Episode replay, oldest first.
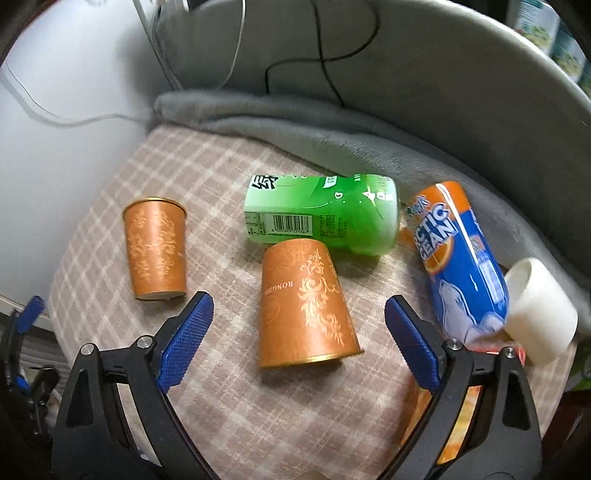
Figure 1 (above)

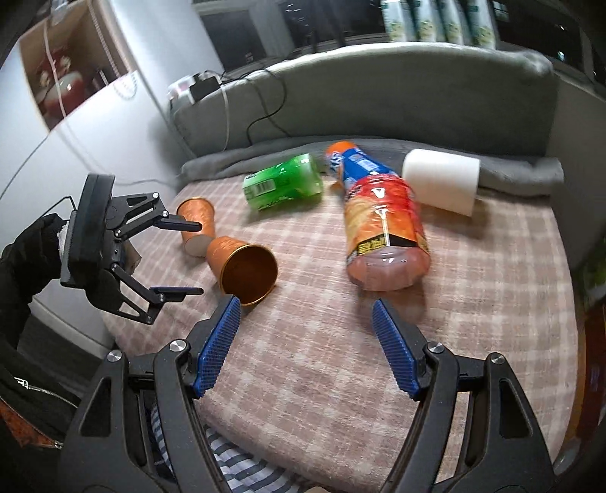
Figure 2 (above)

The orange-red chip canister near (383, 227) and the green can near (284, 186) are 0.200m apart.
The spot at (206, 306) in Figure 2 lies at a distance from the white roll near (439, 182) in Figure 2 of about 0.339m.
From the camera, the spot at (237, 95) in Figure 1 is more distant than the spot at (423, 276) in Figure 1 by 0.077m.
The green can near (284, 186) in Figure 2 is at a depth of 0.349m.
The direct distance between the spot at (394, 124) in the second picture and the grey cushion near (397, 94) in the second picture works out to 0.054m.
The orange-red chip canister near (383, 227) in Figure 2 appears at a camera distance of 0.189m.
